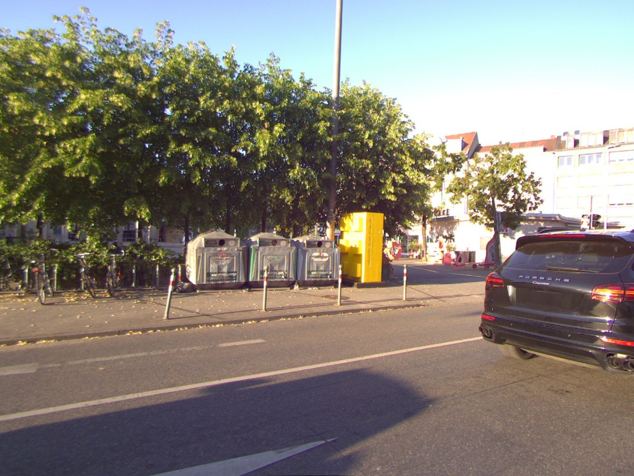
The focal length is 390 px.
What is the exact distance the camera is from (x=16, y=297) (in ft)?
28.7

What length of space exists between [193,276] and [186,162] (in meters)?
3.21

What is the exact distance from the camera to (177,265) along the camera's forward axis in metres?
11.4

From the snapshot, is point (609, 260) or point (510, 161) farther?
point (510, 161)

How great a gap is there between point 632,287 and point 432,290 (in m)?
8.90

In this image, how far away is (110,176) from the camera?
410 inches

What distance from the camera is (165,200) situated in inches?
452

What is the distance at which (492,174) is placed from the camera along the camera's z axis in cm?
2365

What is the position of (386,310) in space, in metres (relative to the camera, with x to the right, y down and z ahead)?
(1.59, 1.60, 8.91)

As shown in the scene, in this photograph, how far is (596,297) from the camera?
3690 mm

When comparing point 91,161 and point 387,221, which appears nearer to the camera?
point 91,161

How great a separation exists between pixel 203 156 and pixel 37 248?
4.53 meters

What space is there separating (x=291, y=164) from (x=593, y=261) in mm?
9704

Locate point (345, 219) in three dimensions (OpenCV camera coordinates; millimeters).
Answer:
(1011, -640, 13754)

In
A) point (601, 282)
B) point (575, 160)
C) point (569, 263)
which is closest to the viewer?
point (601, 282)

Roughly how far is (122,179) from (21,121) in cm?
255

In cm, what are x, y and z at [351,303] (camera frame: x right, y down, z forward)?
(84, 152, 951)

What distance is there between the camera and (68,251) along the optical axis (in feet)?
34.6

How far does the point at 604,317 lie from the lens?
3.55 meters

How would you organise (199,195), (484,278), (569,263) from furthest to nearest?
(199,195), (484,278), (569,263)

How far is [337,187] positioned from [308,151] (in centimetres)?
187

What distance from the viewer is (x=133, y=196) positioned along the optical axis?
1062 cm

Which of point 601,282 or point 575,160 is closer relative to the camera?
point 601,282
